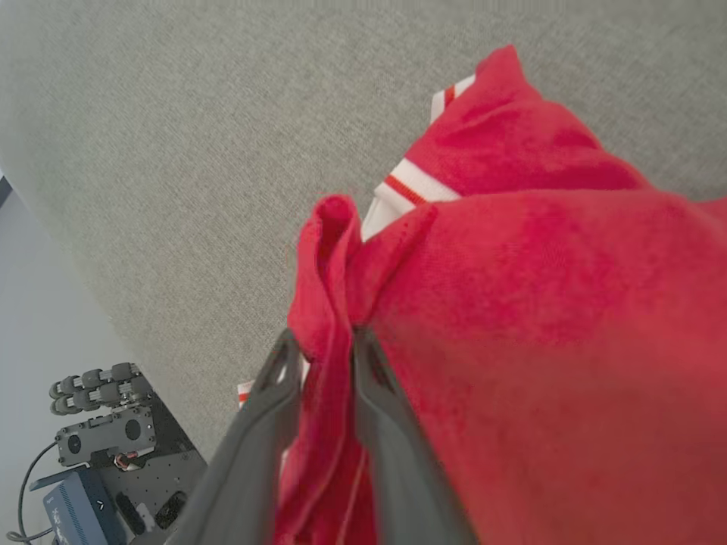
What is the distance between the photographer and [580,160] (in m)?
0.12

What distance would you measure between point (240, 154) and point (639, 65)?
0.16m

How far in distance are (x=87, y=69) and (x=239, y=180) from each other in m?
0.18

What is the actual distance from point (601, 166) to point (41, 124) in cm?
36.7

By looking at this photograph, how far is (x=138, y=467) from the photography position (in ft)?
1.29

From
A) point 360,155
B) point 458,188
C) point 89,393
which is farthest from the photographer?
point 89,393

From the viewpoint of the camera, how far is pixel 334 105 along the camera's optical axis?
0.560ft

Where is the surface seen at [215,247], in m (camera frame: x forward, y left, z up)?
(0.190, 0.077, 0.014)

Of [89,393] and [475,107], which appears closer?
[475,107]

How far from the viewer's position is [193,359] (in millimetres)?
192

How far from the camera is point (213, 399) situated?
0.18 m

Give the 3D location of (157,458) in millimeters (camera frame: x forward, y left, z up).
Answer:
(392, 236, -214)

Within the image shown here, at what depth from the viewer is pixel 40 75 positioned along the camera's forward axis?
280mm

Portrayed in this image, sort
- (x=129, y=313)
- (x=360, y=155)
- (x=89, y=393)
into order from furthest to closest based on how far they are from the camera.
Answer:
(x=89, y=393), (x=129, y=313), (x=360, y=155)

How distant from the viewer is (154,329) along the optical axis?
20.5 cm

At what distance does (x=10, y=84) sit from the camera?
0.982 ft

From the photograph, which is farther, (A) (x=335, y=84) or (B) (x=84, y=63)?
(B) (x=84, y=63)

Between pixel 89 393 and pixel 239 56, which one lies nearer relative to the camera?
pixel 239 56

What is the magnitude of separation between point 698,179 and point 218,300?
0.631 ft

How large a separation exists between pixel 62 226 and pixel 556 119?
29.9 centimetres

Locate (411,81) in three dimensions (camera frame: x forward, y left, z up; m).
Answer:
(0.159, -0.019, 0.077)

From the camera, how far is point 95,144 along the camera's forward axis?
0.24m

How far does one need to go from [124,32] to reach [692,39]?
0.30 metres
